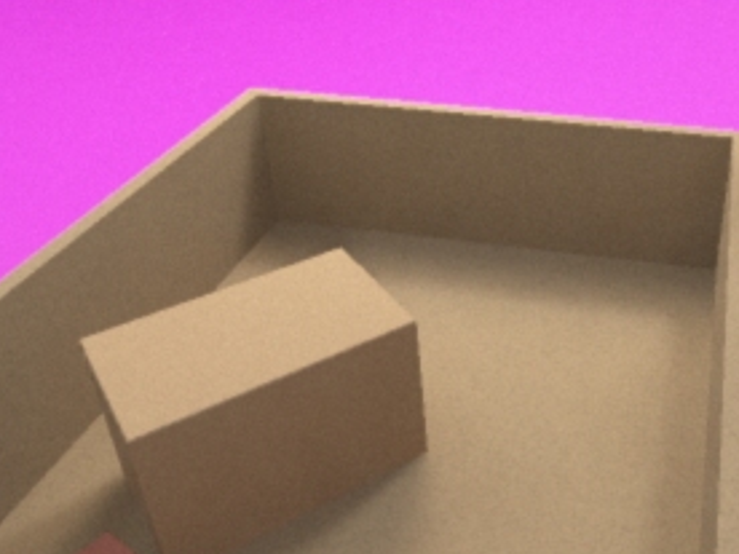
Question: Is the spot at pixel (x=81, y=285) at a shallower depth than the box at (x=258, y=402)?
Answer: No.

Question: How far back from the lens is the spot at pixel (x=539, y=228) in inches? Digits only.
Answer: 27

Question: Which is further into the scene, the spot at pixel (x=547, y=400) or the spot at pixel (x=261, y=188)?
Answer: spot at pixel (x=261, y=188)

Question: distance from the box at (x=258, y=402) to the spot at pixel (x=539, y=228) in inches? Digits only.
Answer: 13

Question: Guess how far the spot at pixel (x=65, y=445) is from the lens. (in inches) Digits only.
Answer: 23

